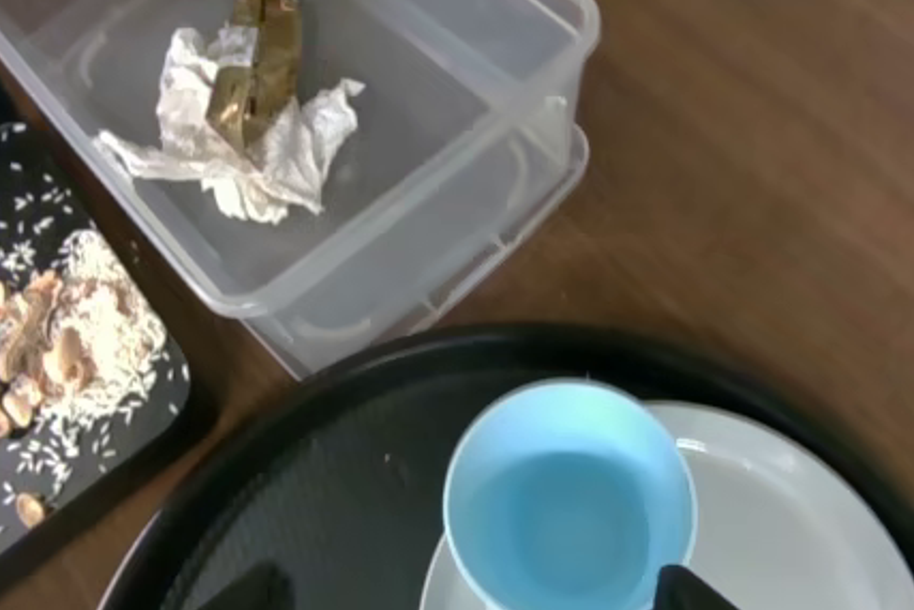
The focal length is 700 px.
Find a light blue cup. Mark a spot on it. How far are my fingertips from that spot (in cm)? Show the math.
Where the fingertips would meet: pixel (465, 597), depth: about 9.5 cm
Light blue cup: pixel (570, 504), depth: about 25.0 cm
Forward = object depth - fingertip depth = 25.0 - 9.5 = 15.5 cm
Right of the fingertips: about 3.7 cm
Down from the fingertips: about 2.3 cm
Distance = sqrt(forward^2 + right^2 + down^2) = sqrt(15.5^2 + 3.7^2 + 2.3^2) = 16.1 cm
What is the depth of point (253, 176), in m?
0.33
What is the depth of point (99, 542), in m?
0.32
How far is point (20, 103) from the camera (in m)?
0.43
